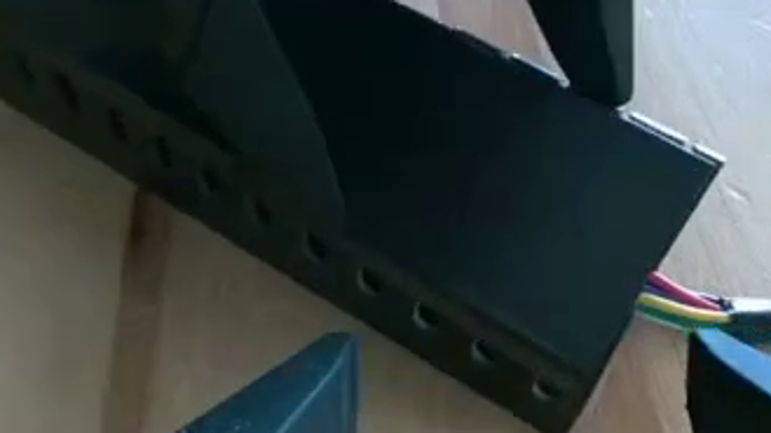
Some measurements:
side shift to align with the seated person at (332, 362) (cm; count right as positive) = Not found.
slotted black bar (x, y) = (413, 169)
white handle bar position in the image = Not in view.
